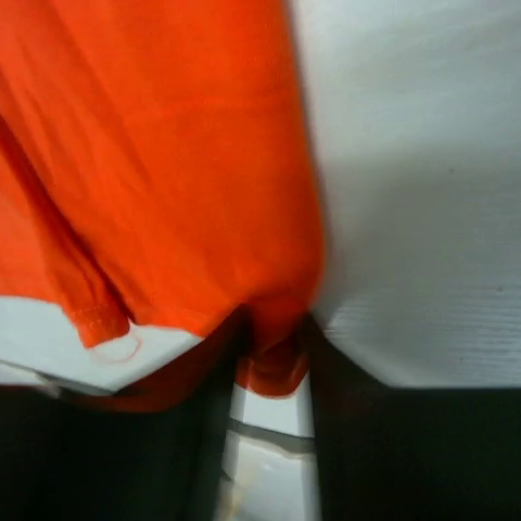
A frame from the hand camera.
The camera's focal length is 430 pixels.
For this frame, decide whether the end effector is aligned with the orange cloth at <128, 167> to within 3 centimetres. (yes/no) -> No.
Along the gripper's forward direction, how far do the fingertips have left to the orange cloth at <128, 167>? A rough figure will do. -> 2 centimetres.
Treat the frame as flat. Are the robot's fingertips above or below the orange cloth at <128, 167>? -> Below.
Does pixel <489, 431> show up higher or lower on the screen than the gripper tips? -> Lower.
